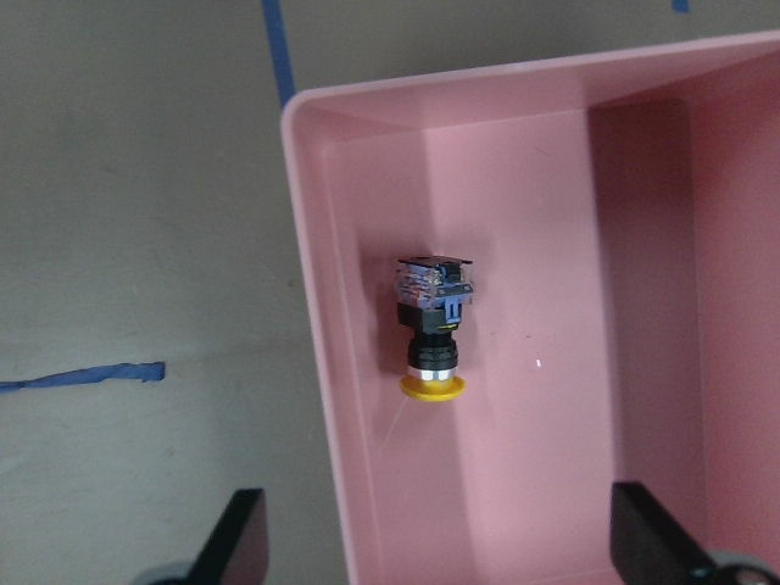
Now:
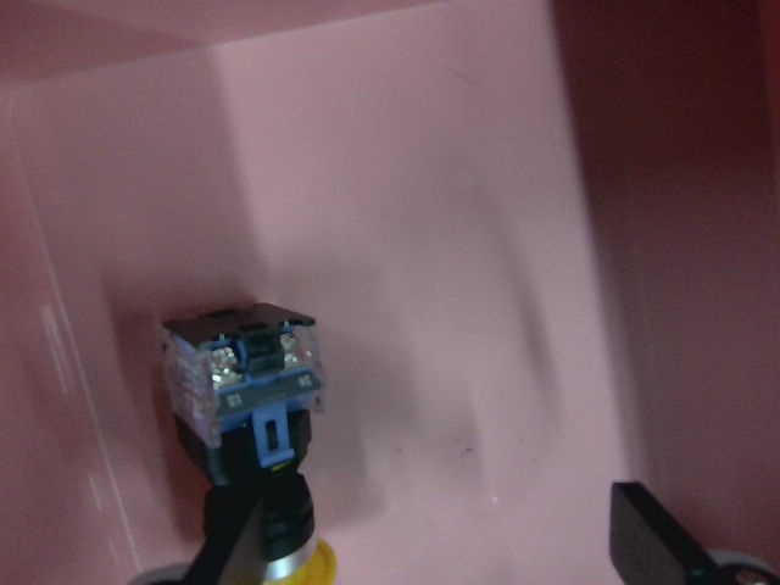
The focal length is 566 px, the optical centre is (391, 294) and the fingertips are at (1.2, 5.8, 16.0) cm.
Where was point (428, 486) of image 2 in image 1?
[506, 353]
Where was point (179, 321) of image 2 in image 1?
[403, 260]
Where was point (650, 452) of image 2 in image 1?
[619, 348]
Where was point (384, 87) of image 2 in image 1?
[502, 154]
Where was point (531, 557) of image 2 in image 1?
[555, 396]
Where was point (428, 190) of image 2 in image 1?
[519, 205]
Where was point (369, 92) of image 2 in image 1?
[495, 156]
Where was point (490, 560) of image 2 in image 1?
[534, 395]
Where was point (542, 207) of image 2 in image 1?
[575, 218]
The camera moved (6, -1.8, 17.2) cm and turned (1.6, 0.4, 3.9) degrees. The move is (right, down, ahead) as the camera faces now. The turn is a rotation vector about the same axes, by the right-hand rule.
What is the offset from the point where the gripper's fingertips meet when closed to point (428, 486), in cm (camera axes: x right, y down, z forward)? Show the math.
In image 1: (506, 353)
Lens distortion: small
Corrected for the turn = (506, 353) rotated by (-1.6, -0.4, -3.9) degrees = (507, 361)
Shift in y = 361 - 486 = -125 px
Pixels from centre = 361 - 294 = 67 px
Depth = (focal length · move down - pixels from centre · move ahead) / shift = (566 · (-1.8) - 67 · 17.2) / (-125) = (-1018.8 - 1152.4) / (-125) = -2171.2 / (-125) = 17.4 cm
Right of the camera = (x - centre x) · depth / focal length = (428 - 391) · 17.4 / 566 = 1.1 cm
Down from the camera = (y - centre y) · depth / focal length = (486 - 294) · 17.4 / 566 = 5.9 cm
Offset = (right, down, depth) - fingertips = (1.1, 5.9, 17.4) - (1.2, 5.8, 16.0) = (-0.1, 0.1, 1.4) cm
Between the fingers? maybe
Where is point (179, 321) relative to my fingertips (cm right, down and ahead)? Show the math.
In image 1: (403, 260)
Lens distortion: small
Corrected for the turn = (403, 260) rotated by (-1.6, -0.4, -3.9) degrees = (397, 275)
Shift in x = 397 - 179 = 218 px
Pixels from centre = 397 - 391 = 6 px
Depth = (focal length · move right - pixels from centre · move ahead) / shift = (566 · 6 - 6 · 17.2) / 218 = (3396 - 103.2) / 218 = 3292.8 / 218 = 15.1 cm
Right of the camera = (x - centre x) · depth / focal length = (179 - 391) · 15.1 / 566 = -5.7 cm
Down from the camera = (y - centre y) · depth / focal length = (321 - 294) · 15.1 / 566 = 0.7 cm
Offset = (right, down, depth) - fingertips = (-5.7, 0.7, 15.1) - (1.2, 5.8, 16.0) = (-6.9, -5.1, -0.9) cm
Between the fingers? no
